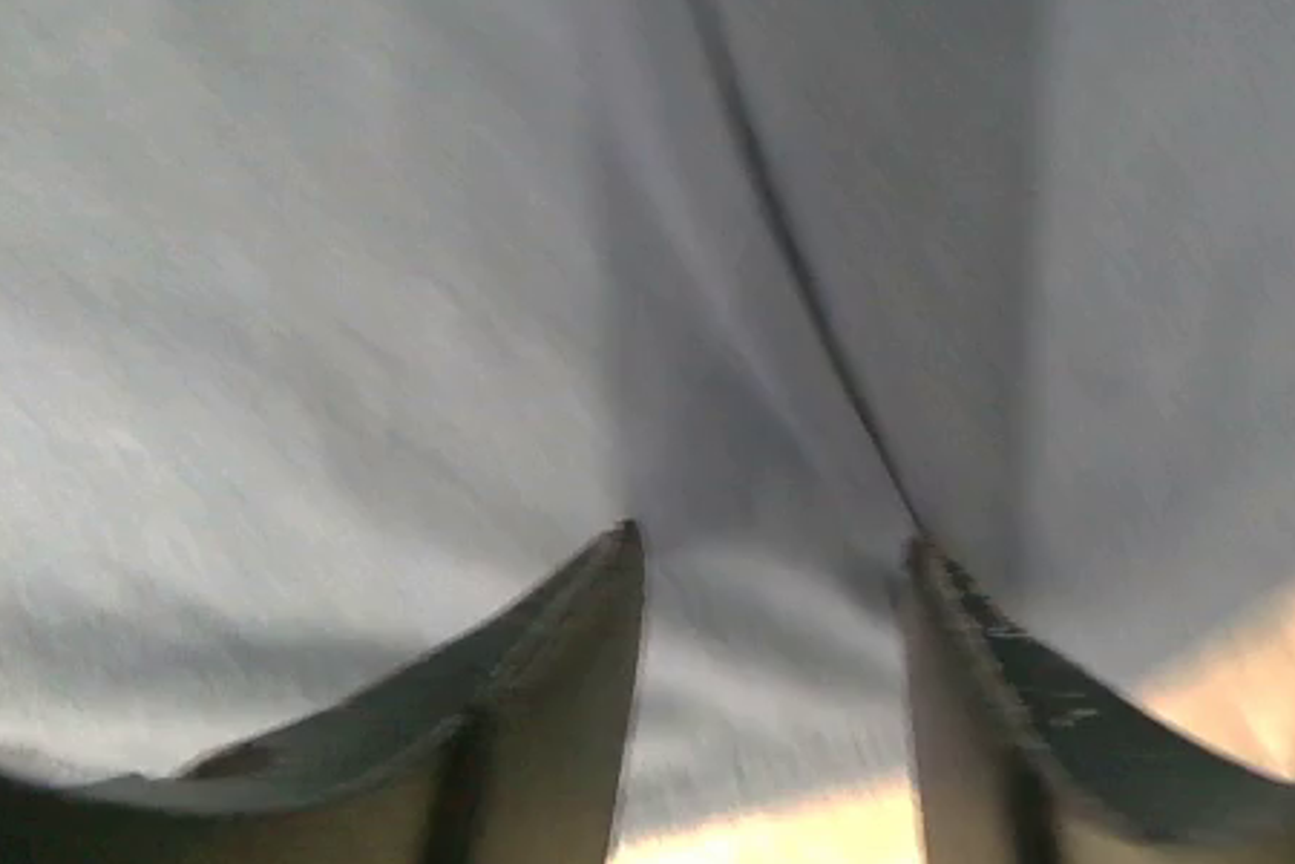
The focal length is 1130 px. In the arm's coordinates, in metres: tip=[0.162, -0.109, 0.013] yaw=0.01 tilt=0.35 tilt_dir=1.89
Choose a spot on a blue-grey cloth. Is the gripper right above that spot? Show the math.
Blue-grey cloth: pixel (1118, 159)
Where the gripper would land: (782, 517)
Error right in the image ≈ 0.040 m
Error up in the image ≈ 0.053 m
Image right, in the arm's axes = (cos(yaw), sin(yaw)) = (cos(0.01), sin(0.01)) = (1.000, 0.010)
Image up, in the arm's axes = (-sin(yaw), cos(yaw)) = (-0.010, 1.000)
Move = error right × image right + error up × image up = 0.040 × (1.000, 0.010) + 0.053 × (-0.010, 1.000) = (0.039, 0.053) m
Goal = tip + move = (0.162, -0.109) + (0.039, 0.053) = (0.201, -0.056) m
Length of the move = √(0.039² + 0.053²) = 0.066 m
Lined up (within 0.02 m)? 0.066 ≥ 0.02, so no
